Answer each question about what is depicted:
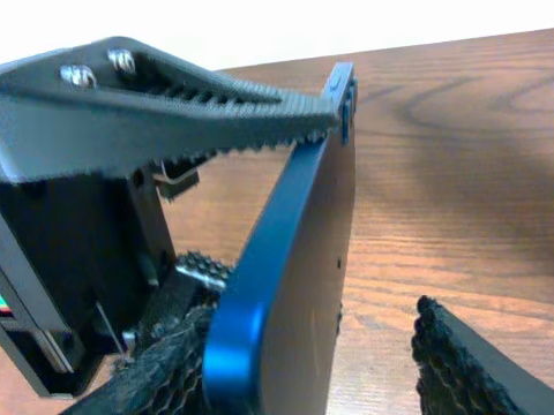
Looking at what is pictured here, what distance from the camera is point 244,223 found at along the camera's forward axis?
17.40 inches

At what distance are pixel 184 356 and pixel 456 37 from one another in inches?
20.08

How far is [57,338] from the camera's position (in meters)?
0.123

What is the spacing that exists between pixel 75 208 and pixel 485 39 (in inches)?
19.75

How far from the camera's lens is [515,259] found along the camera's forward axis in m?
0.338

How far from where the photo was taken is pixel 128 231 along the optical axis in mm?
146

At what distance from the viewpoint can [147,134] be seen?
0.283 ft

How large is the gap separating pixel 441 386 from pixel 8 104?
107mm

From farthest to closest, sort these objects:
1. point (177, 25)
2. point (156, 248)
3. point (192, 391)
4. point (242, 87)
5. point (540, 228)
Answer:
point (177, 25) → point (540, 228) → point (156, 248) → point (242, 87) → point (192, 391)

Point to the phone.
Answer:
[289,254]

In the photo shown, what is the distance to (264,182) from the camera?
1.493 feet

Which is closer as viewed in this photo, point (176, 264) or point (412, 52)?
point (176, 264)

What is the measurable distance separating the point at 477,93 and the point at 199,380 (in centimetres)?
45.2

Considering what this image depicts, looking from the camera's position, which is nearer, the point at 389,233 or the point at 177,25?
the point at 389,233

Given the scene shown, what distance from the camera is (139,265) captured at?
0.154 metres

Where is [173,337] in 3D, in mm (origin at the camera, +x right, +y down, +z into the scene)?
(-22, 28, 83)

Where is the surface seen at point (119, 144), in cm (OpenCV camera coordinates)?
(-3.5, -1.4, 8.6)

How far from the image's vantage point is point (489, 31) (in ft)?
1.429
